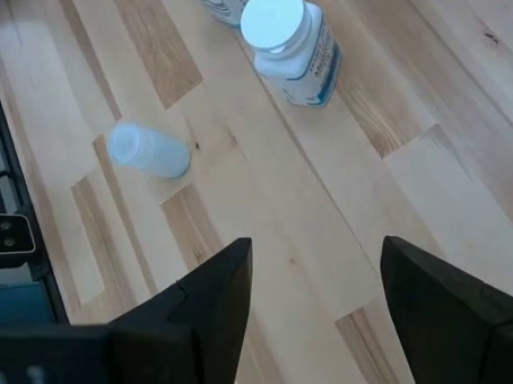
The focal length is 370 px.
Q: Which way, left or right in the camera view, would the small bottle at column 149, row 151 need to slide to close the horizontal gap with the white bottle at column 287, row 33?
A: right
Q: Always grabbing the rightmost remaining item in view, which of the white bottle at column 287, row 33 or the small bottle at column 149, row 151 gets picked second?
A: the small bottle
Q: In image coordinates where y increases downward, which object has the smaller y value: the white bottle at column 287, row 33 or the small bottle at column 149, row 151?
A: the white bottle
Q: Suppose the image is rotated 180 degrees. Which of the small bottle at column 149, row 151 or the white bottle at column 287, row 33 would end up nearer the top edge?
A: the small bottle
